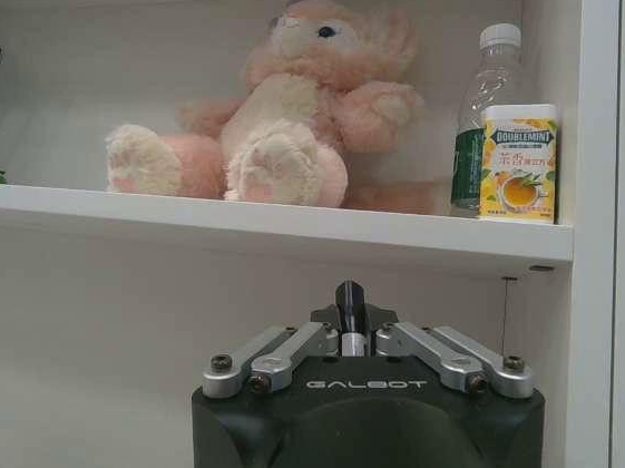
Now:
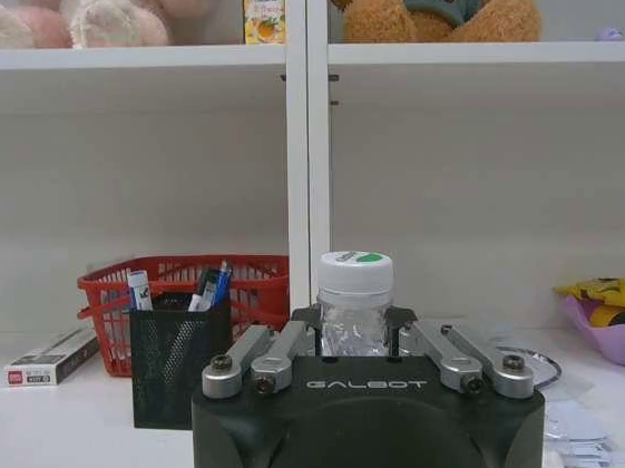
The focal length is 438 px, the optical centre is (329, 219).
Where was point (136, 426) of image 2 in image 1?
out of view
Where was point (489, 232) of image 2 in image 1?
out of view
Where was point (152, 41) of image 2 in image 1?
[332, 190]
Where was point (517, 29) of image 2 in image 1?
out of view
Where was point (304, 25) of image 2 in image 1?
[613, 197]
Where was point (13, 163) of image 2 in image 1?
[133, 297]
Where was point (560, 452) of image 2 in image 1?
out of view
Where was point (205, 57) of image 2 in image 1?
[425, 234]
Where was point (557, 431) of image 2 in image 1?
out of view
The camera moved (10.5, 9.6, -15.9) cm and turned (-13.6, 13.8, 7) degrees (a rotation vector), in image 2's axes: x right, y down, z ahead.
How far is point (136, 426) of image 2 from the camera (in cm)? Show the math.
Same point in image 1: out of view, so can't triangulate
Depth by eye ≈ 39.6 cm
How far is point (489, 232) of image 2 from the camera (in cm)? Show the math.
Same point in image 1: out of view, so can't triangulate
Depth by eye ≈ 64.7 cm
